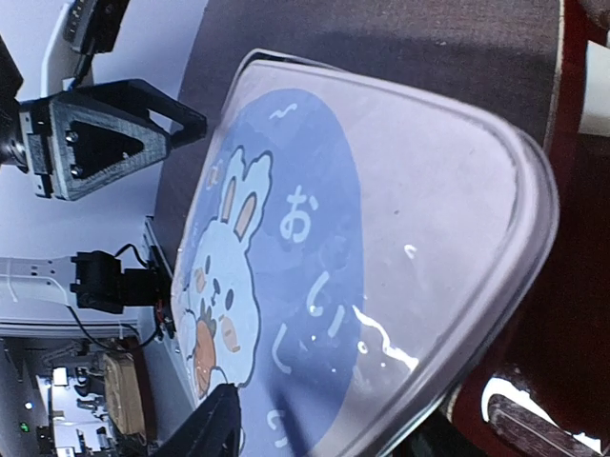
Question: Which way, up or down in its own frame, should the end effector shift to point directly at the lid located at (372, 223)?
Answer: Up.

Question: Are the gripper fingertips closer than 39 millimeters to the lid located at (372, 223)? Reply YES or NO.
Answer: NO.

